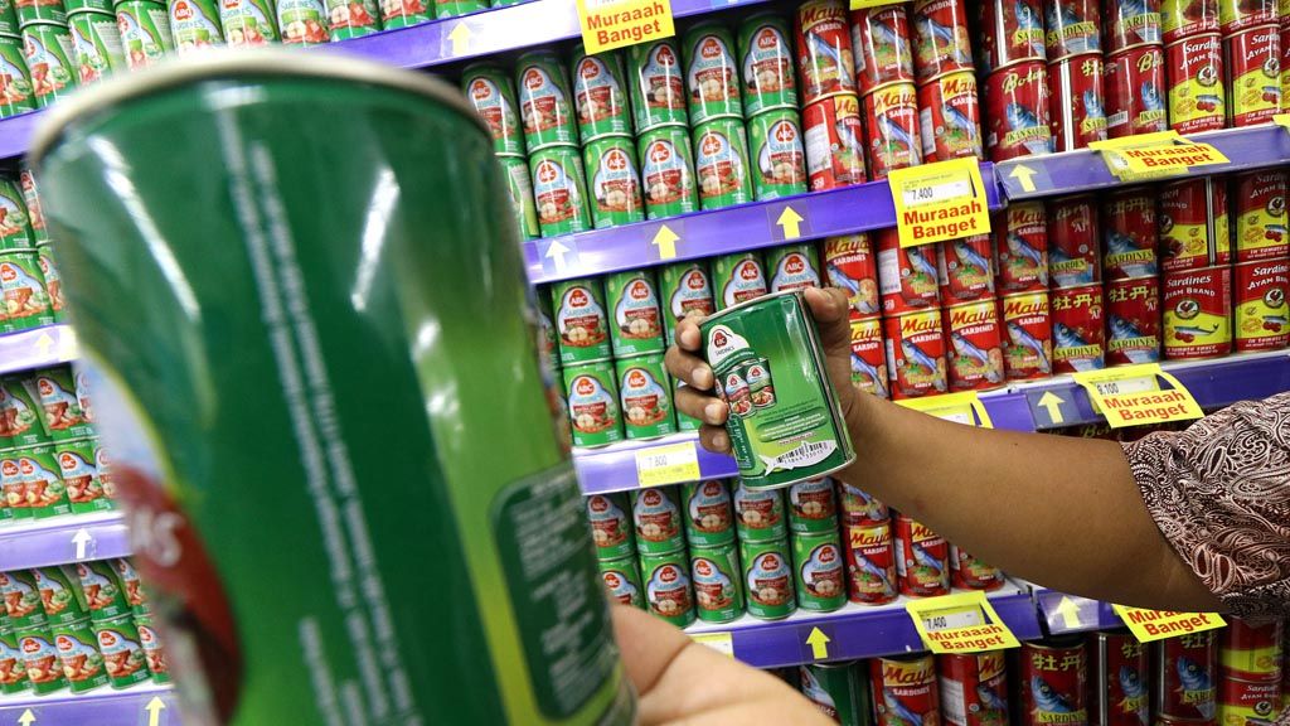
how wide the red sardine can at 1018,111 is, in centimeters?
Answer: 4.9
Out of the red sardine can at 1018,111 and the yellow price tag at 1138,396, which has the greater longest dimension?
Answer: yellow price tag
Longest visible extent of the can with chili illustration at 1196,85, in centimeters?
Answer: 7.3
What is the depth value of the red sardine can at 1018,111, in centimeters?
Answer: 57.5
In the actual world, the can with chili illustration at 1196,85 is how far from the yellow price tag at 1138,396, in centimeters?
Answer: 24.4
